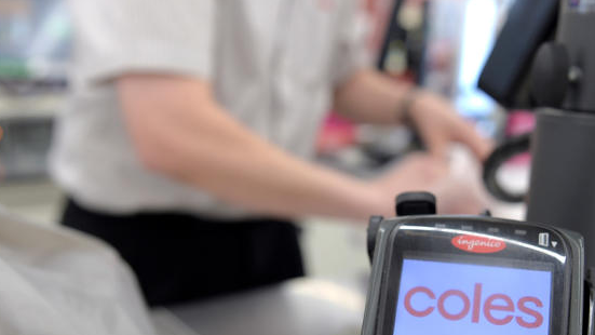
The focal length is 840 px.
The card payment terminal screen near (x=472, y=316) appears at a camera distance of 31 centimeters.
